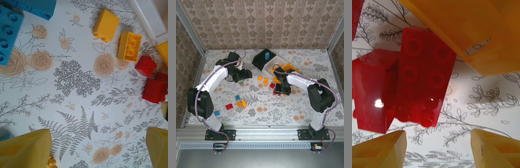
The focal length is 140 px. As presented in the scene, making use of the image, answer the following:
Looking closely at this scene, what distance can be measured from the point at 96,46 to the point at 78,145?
0.19m

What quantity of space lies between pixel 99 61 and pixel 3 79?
14.8cm

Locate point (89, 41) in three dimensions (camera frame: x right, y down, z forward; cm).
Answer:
(0.9, -6.9, 22.4)

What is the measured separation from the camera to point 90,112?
0.26m

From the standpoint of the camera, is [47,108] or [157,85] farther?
[157,85]

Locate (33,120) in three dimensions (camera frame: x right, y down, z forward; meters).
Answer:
(-0.079, 0.057, 0.220)

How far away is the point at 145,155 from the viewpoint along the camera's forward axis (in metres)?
0.35

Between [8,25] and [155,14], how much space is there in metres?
0.21

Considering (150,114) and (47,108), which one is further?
(150,114)

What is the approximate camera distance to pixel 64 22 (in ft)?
0.67

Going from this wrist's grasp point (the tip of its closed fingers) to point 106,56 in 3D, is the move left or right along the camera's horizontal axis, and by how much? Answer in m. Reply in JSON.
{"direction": "right", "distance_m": 0.031}

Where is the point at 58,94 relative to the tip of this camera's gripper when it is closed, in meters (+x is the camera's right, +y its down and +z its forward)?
(-0.050, -0.017, 0.133)

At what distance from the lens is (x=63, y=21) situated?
0.664ft

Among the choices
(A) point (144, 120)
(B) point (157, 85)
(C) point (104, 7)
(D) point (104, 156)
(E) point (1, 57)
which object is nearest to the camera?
(E) point (1, 57)

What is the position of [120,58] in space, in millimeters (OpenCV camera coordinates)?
(65, -45, 236)

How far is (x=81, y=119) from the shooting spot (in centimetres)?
25.2

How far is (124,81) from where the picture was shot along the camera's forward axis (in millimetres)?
269

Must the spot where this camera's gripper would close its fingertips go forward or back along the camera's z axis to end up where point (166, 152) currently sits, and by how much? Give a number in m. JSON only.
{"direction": "back", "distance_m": 0.028}

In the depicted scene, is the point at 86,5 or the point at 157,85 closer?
the point at 86,5

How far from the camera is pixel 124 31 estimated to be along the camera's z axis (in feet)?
0.80

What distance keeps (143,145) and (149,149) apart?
30.2 cm

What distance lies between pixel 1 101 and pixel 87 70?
0.14 metres

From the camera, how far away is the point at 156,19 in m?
0.21

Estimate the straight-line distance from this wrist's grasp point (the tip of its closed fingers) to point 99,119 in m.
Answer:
0.18

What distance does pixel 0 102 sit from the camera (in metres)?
0.20

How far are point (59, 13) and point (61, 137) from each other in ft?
0.66

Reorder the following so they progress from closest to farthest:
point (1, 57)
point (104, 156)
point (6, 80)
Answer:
point (1, 57), point (6, 80), point (104, 156)
